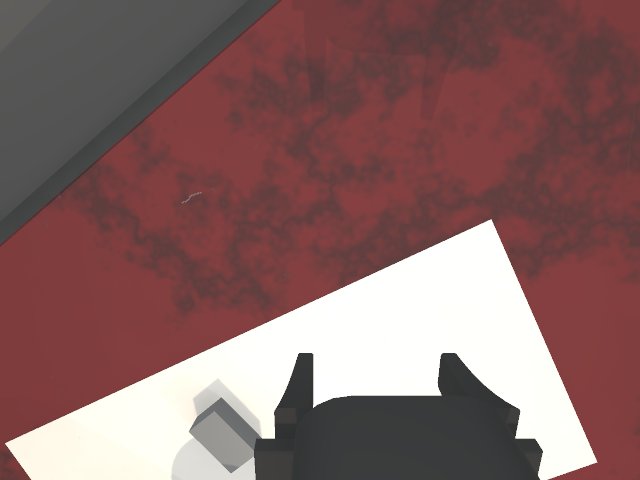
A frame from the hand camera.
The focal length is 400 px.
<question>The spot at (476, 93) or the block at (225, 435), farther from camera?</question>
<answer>The block at (225, 435).</answer>
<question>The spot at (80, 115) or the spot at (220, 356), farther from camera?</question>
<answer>The spot at (80, 115).</answer>
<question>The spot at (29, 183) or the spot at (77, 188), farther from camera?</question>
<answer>The spot at (29, 183).</answer>
